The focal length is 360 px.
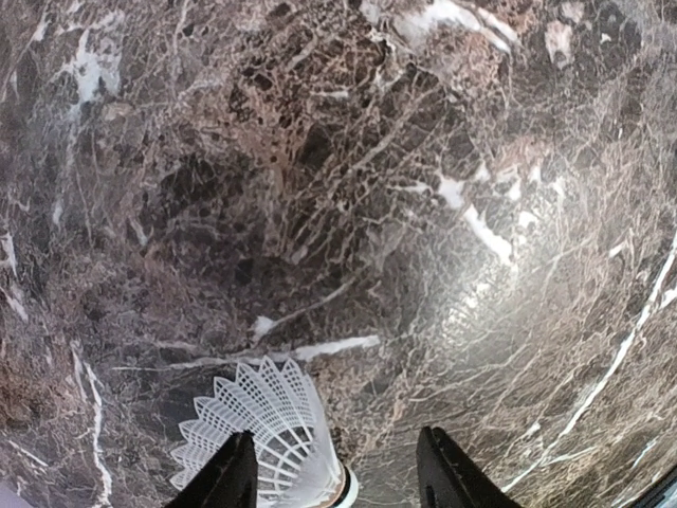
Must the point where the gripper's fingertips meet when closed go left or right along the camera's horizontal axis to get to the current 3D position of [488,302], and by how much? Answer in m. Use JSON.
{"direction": "right", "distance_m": 0.055}

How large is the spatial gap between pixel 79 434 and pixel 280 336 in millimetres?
151

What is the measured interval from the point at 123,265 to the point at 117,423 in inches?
3.70

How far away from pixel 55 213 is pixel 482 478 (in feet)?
0.533

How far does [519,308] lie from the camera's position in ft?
0.404

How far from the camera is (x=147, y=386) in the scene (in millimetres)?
140

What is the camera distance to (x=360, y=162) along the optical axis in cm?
10.7

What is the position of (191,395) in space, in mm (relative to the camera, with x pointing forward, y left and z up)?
(140, 59, -60)

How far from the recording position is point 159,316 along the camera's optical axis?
0.127 metres

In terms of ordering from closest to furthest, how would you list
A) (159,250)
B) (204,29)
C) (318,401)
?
(204,29) → (159,250) → (318,401)

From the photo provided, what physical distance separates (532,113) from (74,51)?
160mm

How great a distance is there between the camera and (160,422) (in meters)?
0.148

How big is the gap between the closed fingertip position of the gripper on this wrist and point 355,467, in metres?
0.078

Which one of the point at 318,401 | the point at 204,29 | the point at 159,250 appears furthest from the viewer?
the point at 318,401

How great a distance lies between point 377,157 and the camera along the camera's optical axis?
106 mm

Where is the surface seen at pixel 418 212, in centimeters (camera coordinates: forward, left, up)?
(11.2, -2.8, 1.4)

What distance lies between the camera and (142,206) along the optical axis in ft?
0.370

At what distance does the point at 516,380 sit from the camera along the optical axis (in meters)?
0.135

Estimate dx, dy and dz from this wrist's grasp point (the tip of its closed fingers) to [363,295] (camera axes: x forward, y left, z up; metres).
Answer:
(0.030, -0.009, 0.040)

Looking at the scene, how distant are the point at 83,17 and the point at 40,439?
0.802 ft

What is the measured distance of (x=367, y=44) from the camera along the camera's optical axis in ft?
0.311

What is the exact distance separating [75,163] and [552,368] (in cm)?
20.9

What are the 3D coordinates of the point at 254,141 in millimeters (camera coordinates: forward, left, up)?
(105, 23, 35)

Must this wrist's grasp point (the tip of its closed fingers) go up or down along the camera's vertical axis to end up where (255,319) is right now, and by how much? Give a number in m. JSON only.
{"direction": "up", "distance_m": 0.031}

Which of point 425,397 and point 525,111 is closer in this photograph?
point 525,111

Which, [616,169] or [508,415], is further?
[508,415]

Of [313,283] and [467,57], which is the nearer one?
[467,57]
